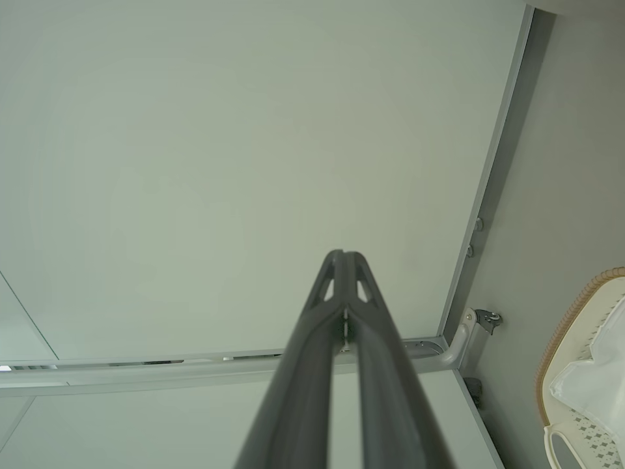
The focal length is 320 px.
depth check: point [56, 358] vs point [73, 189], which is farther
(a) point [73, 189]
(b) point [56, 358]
b

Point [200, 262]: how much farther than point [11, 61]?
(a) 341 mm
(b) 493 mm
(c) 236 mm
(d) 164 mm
c

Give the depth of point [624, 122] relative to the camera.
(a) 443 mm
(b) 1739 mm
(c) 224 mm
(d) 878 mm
a

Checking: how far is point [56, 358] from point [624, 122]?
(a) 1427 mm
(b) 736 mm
a

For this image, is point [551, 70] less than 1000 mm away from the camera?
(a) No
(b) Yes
b

